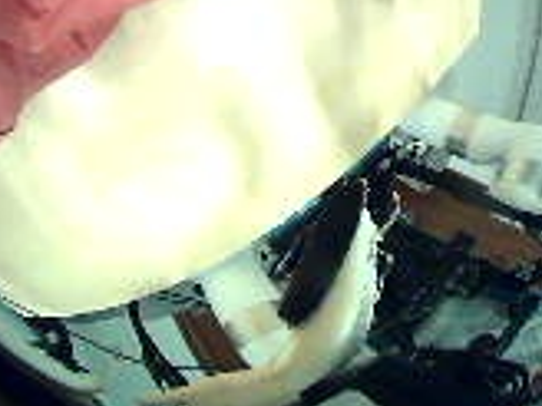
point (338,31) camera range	22.3 cm
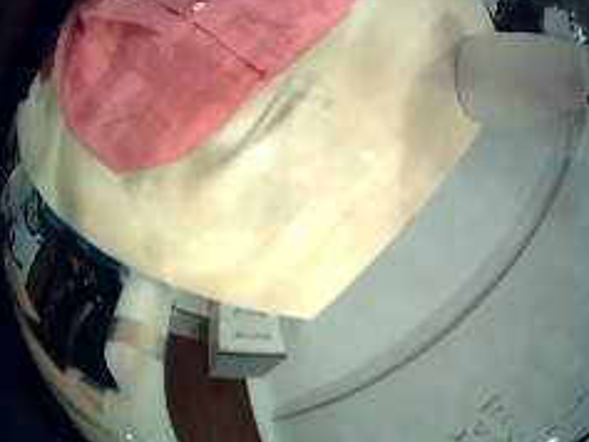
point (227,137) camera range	18.9 cm
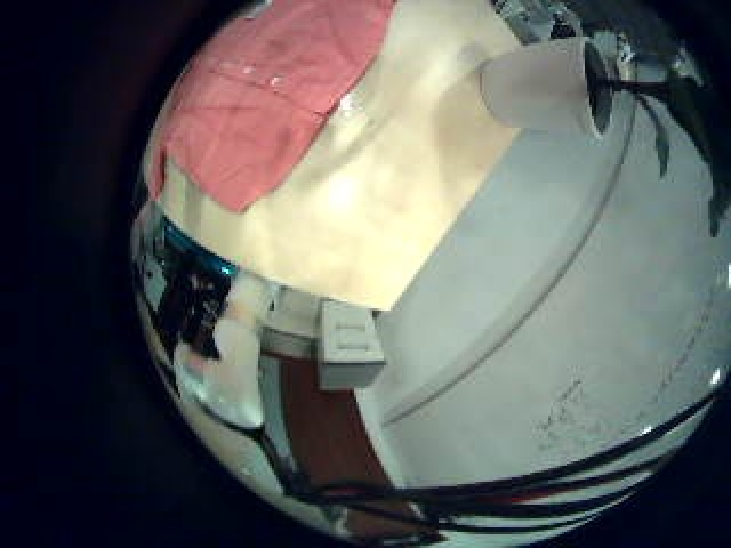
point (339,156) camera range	22.8 cm
